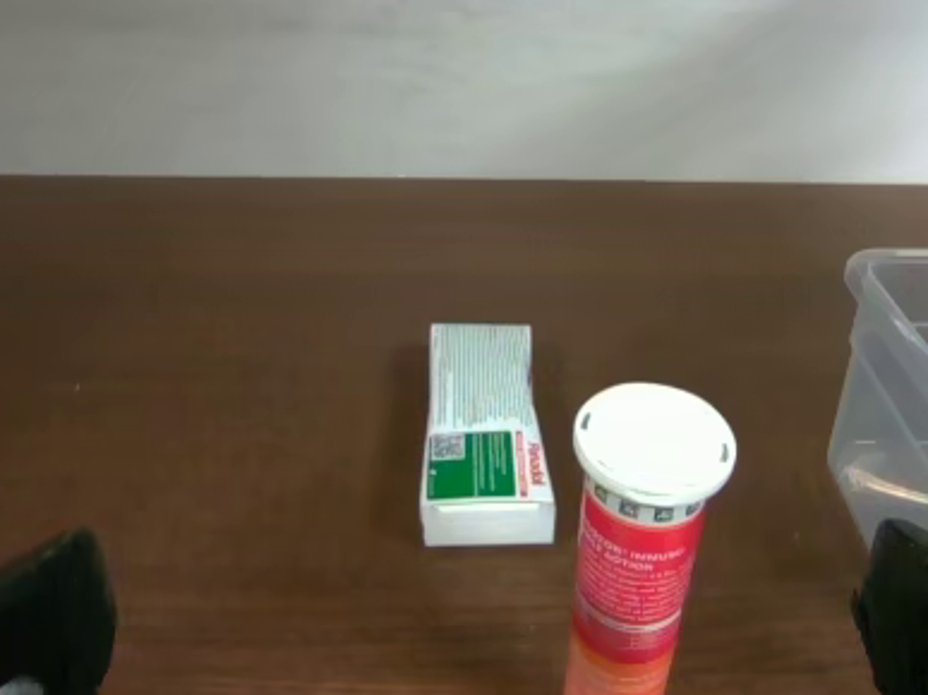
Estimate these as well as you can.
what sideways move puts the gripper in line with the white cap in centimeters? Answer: right by 3.4
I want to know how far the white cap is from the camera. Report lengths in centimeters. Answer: 16.3
